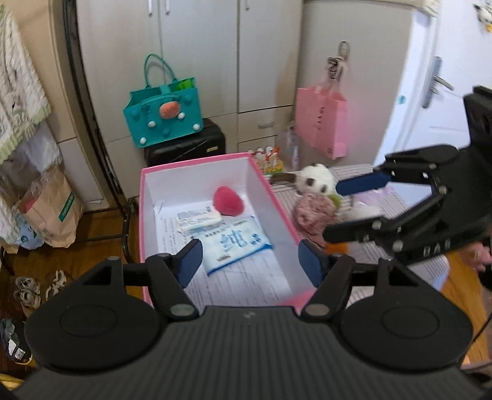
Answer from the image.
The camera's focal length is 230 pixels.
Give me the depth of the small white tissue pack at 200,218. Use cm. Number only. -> 42.0
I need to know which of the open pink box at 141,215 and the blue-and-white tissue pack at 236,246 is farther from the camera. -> blue-and-white tissue pack
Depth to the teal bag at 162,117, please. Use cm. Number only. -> 78.8
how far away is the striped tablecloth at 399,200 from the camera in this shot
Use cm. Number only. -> 52.0
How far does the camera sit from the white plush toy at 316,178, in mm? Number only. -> 468
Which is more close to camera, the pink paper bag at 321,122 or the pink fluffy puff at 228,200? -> pink fluffy puff
